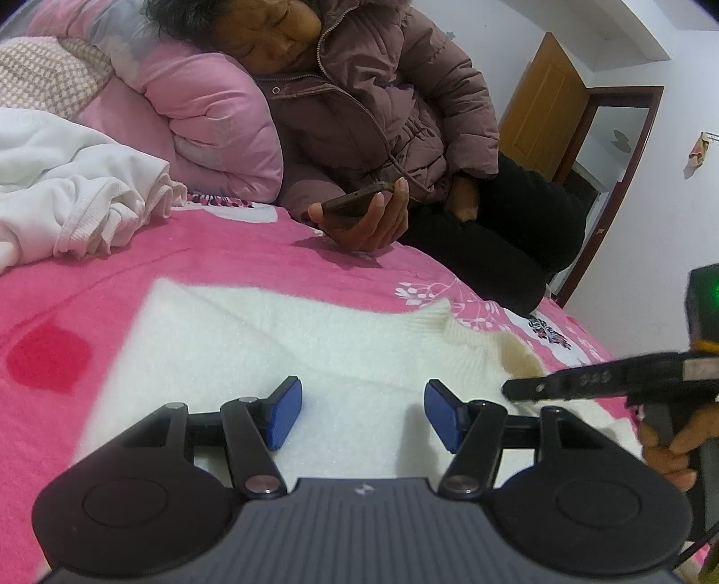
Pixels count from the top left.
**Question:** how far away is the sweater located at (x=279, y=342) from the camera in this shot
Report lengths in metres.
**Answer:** Depth: 0.180 m.

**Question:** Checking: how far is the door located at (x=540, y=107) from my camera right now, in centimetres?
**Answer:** Maybe 176.8 cm.

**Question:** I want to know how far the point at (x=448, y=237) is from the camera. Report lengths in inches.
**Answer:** 22.3 in from the camera.

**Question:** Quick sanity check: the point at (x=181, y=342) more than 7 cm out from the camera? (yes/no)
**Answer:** Yes

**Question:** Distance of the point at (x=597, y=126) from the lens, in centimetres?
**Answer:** 213.7 cm.

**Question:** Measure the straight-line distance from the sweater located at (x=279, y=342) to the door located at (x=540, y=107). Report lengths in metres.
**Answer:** Straight line: 2.390 m.

